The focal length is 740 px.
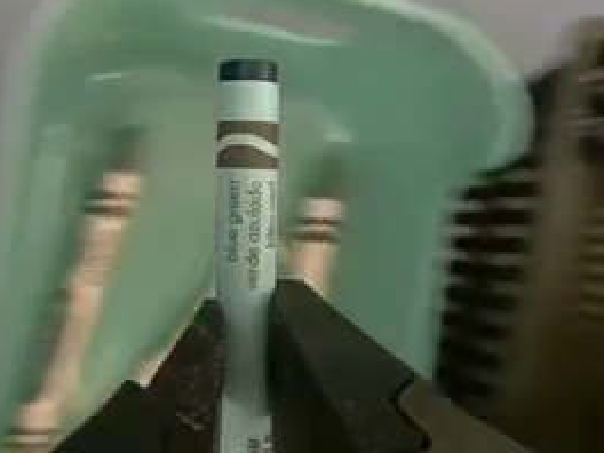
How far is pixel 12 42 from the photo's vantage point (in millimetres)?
176

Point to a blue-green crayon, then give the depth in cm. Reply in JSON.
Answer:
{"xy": [243, 234], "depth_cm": 10.1}

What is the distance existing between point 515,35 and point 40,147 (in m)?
0.147

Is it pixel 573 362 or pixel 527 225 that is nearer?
pixel 527 225

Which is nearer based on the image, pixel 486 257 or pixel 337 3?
pixel 337 3

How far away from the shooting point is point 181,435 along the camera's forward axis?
6.3cm

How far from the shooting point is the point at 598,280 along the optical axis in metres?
0.249

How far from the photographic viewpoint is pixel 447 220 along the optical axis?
194mm

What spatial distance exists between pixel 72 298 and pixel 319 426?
12.1cm

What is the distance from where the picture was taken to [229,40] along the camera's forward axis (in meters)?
0.169

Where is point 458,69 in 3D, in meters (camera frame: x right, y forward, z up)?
(0.032, 0.164, 0.033)

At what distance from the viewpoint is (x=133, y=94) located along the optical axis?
18.7 cm

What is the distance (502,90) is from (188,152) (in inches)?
3.00

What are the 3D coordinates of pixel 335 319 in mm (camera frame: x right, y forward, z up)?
(4, 96, -11)

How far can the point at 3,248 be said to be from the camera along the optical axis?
0.577 feet

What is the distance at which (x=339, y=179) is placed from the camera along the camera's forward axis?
207 mm

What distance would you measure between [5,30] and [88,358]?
86 mm

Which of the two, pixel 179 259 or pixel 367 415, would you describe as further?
pixel 179 259
